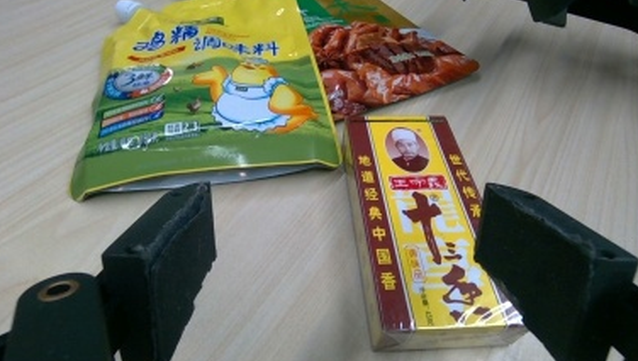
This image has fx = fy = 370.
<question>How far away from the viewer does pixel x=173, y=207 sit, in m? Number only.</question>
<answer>0.081</answer>
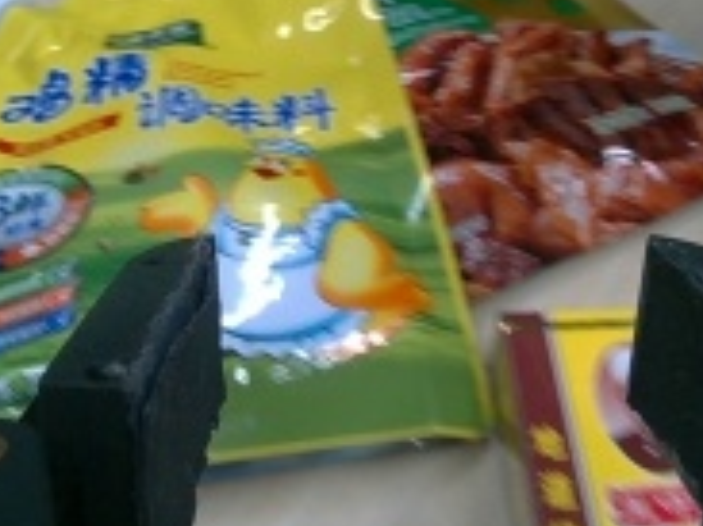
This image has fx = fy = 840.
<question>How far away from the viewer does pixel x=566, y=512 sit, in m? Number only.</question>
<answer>0.169</answer>
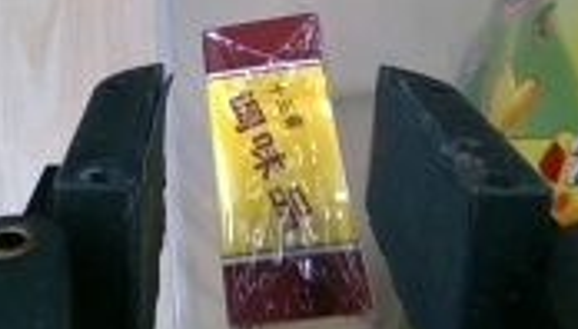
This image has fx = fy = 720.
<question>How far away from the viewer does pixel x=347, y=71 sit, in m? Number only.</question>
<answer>0.267</answer>
